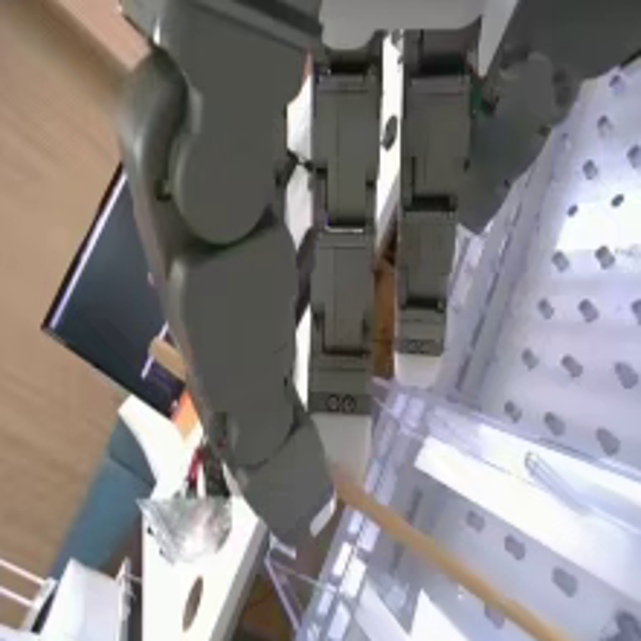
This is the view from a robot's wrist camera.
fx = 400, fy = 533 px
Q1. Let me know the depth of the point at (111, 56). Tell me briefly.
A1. That's 2.11 m.

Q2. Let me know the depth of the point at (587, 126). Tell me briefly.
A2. That's 0.35 m.

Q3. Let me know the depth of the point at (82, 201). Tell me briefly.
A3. That's 2.25 m.

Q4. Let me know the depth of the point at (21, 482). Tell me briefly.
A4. That's 2.19 m.

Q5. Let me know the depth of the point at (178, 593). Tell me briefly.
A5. That's 0.69 m.

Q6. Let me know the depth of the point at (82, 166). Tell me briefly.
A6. That's 2.24 m.

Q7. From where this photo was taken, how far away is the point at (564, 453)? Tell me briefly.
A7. Maybe 0.25 m.

